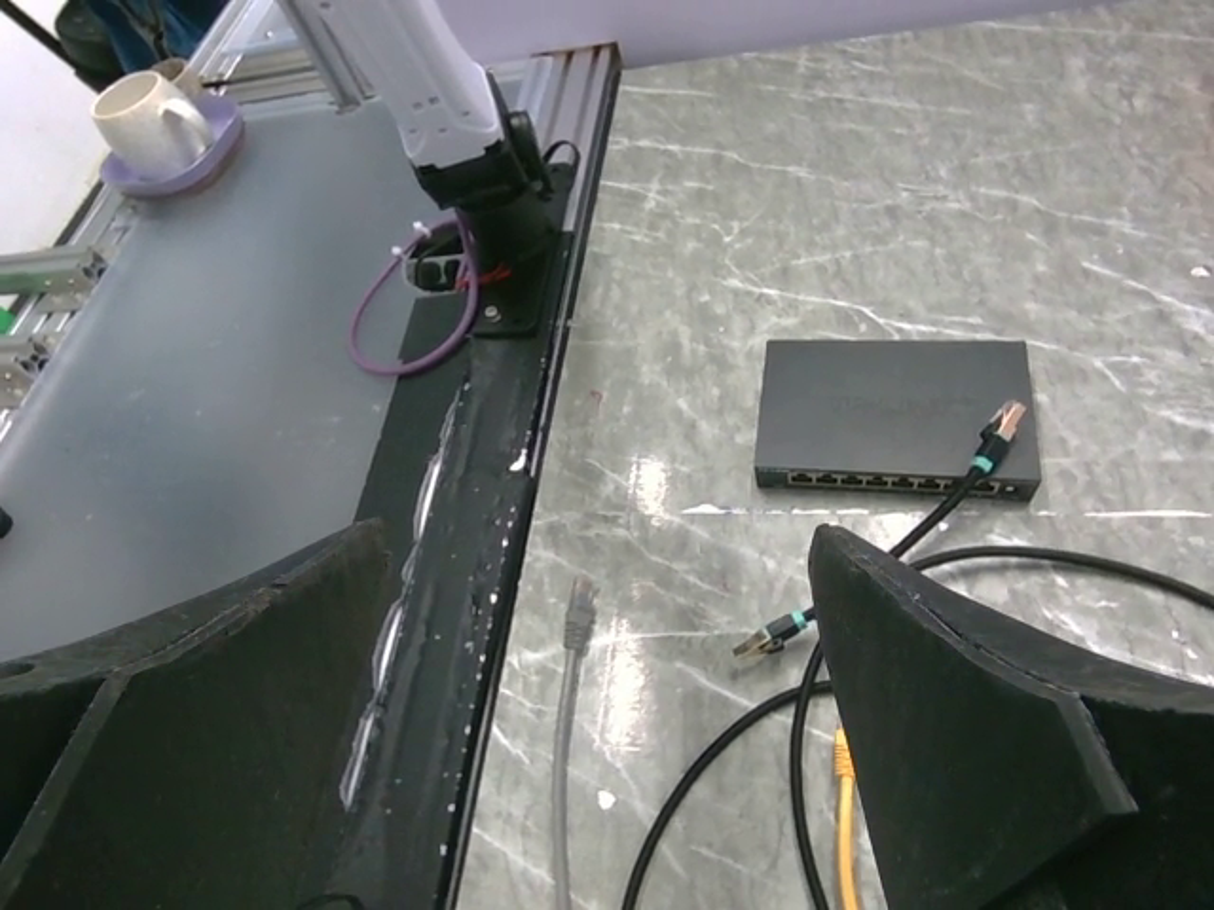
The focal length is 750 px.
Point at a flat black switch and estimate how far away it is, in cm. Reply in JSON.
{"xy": [892, 408], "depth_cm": 45.2}
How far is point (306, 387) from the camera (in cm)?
60.1
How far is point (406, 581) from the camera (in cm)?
48.2
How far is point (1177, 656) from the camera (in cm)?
37.0
